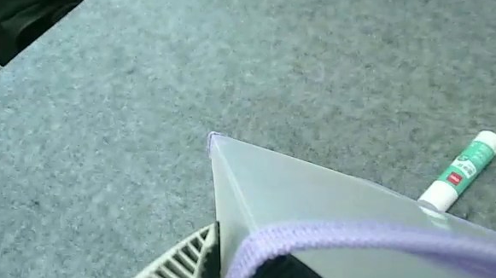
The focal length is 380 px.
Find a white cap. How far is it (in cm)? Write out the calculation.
Position in the image: (440, 194)
Endpoints: (429, 188), (449, 205)
Span in the image = sqrt((449 - 429)^2 + (205 - 188)^2) = 26 px
True span ≈ 1.9 cm
Depth = focal length * true span / span in the image = 380 * 1.9 / 26 = 27.8 cm
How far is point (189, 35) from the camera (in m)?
0.404
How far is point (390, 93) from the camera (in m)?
0.346
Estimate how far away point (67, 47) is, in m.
0.416
